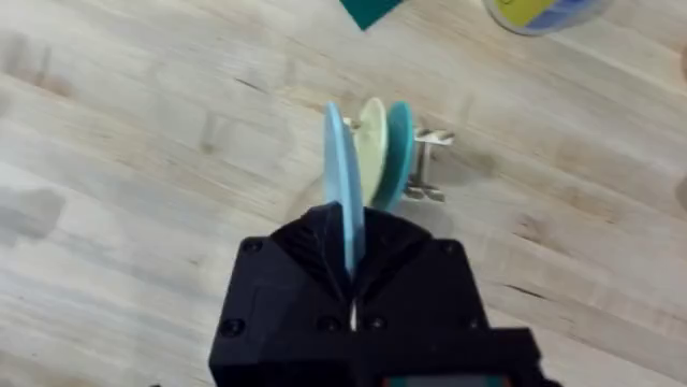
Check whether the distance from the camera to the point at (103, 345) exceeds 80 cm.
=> No
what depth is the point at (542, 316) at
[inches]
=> Roughly 18.4 in.
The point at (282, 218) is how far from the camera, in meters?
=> 0.450 m or so.
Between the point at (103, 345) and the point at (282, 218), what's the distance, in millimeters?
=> About 248 mm, straight-line.
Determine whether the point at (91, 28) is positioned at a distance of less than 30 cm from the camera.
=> No
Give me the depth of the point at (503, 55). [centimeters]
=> I'd estimate 45.5 cm.
